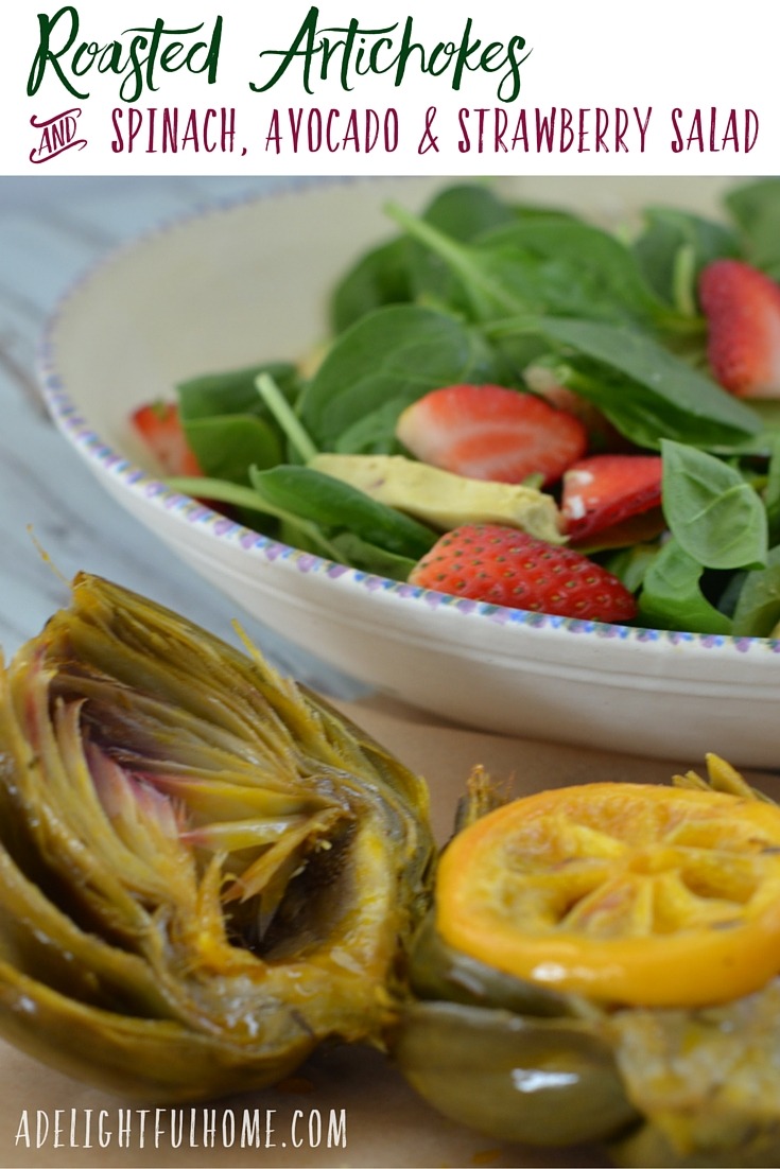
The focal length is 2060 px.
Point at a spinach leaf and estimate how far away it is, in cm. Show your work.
Position in the image: (547, 272)
Edges: (390, 213), (687, 323)
Size in pixels = √((687 - 390)² + (323 - 213)²) = 317 px
True size ≈ 6.6 cm
Distance = focal length × true size / size in pixels = 2060 × 6.6 / 317 = 42.9 cm
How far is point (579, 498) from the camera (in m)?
0.366
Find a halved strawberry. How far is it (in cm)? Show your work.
Position in the image: (522, 575)
Edges: (426, 554), (634, 600)
Size in pixels = √((634 - 426)² + (600 - 554)²) = 213 px
True size ≈ 3.5 cm
Distance = focal length × true size / size in pixels = 2060 × 3.5 / 213 = 33.8 cm
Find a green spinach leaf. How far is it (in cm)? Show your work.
Position in the image: (391, 368)
Edges: (299, 411), (474, 331)
Size in pixels = √((474 - 299)² + (411 - 331)²) = 192 px
True size ≈ 3.7 cm
Distance = focal length × true size / size in pixels = 2060 × 3.7 / 192 = 39.7 cm
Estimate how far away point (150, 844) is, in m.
0.281
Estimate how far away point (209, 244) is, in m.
0.479
